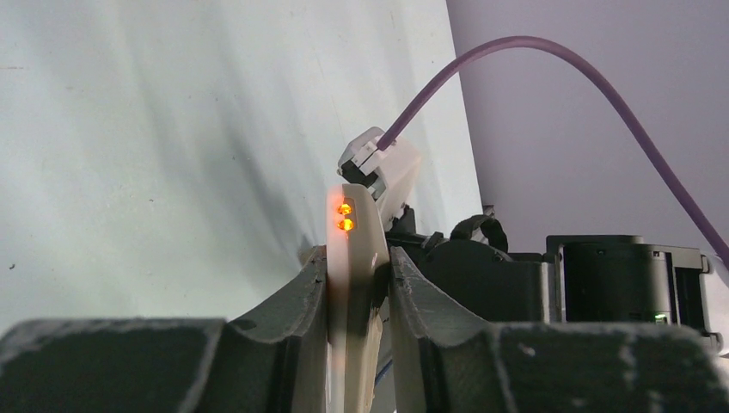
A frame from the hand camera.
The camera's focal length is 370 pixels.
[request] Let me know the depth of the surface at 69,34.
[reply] Approximately 22.7 cm.
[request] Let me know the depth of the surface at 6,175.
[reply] Approximately 19.9 cm.
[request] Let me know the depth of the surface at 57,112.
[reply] Approximately 21.9 cm.
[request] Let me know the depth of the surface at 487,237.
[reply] Approximately 25.8 cm.
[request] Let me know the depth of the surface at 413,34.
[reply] Approximately 61.3 cm.
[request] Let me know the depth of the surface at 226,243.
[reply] Approximately 30.5 cm.
